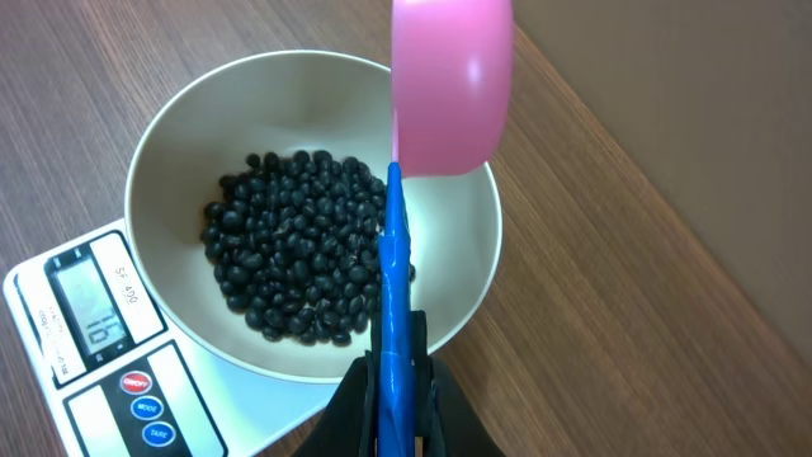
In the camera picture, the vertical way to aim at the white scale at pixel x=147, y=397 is down.
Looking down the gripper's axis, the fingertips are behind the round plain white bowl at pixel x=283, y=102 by 16.7 centimeters.
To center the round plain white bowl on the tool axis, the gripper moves 6.8 centimeters left and 4.0 centimeters up.
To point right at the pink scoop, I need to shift 1.4 centimeters right and 7.3 centimeters up.
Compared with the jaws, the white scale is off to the left.
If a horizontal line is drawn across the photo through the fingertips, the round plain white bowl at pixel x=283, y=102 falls above it.
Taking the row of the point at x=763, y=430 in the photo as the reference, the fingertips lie above it.
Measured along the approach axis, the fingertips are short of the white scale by 8.0 centimeters.
